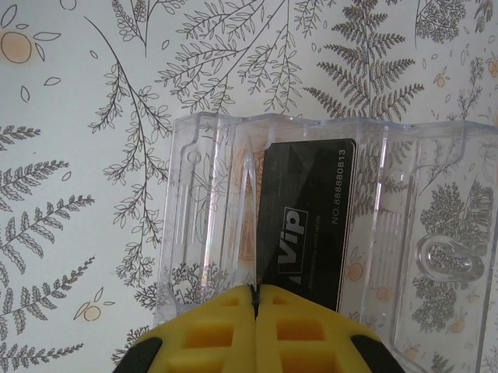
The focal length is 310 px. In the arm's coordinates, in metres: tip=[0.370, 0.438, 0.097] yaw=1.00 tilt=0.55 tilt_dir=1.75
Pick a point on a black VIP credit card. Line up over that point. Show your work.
Black VIP credit card: pixel (306, 174)
Spot straight below the gripper: (193, 243)
Gap right in the image ≈ 0.031 m
Gap up in the image ≈ 0.038 m
Image right, in the arm's axes = (cos(yaw), sin(yaw)) = (cos(1.00), sin(1.00)) = (0.540, 0.841)
Image up, in the arm's axes = (-sin(yaw), cos(yaw)) = (-0.841, 0.540)
Move = gap right × image right + gap up × image up = 0.031 × (0.540, 0.841) + 0.038 × (-0.841, 0.540) = (-0.015, 0.047) m
New position = tip + move = (0.370, 0.438) + (-0.015, 0.047) = (0.355, 0.485) m
Length of the move = √((-0.015)² + 0.047²) = 0.049 m
Lined up to begin with (within 0.02 m)? 0.049 ≥ 0.02, so no
